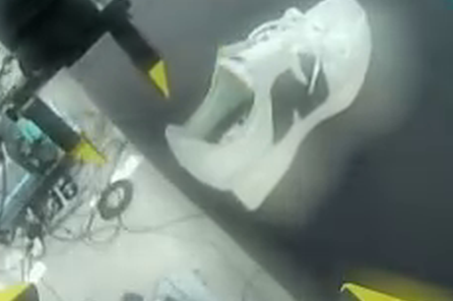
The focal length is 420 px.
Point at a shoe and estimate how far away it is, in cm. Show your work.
Location: (288, 77)
Edges: (227, 46), (315, 125)
Apparent size = sqrt((315 - 227)^2 + (125 - 46)^2) = 118 px
Actual size: about 12.2 cm
Distance = focal length * actual size / apparent size = 420 * 12.2 / 118 = 43.4 cm
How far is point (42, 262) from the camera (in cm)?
187.1
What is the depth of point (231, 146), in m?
0.396
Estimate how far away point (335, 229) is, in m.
0.370
